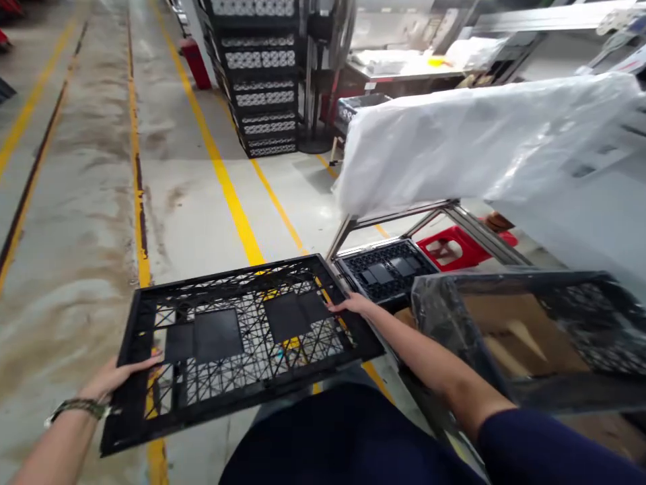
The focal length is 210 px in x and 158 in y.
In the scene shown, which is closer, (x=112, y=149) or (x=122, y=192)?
(x=122, y=192)

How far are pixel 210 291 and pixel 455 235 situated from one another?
4.237ft

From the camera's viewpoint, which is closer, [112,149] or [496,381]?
[496,381]

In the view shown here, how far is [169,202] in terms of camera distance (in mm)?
1656

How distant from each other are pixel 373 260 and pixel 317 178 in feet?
4.080

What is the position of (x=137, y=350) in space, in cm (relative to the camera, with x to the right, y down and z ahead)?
(-40.2, 31.0, 42.6)

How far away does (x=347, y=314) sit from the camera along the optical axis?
53.7 centimetres

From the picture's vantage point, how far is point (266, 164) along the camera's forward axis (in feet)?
6.579

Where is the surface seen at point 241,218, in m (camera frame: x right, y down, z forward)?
(-0.643, -0.249, 1.627)

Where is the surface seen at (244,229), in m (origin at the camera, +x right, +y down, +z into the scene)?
(-0.596, -0.128, 1.567)

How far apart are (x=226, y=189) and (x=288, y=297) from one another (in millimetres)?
1573

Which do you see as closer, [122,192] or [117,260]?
[117,260]

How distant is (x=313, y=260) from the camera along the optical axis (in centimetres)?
67.3

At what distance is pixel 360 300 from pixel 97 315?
1.585 metres

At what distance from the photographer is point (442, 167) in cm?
64.5

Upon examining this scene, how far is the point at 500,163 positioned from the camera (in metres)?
0.754

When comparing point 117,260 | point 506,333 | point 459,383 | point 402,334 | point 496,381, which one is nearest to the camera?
point 459,383

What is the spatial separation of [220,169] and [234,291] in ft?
5.697

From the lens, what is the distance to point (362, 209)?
28.31 inches

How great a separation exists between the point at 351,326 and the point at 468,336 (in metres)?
0.298

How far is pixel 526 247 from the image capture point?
143.0cm

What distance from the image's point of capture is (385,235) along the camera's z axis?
5.548ft

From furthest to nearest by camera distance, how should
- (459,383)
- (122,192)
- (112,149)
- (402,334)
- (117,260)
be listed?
(112,149)
(122,192)
(117,260)
(402,334)
(459,383)
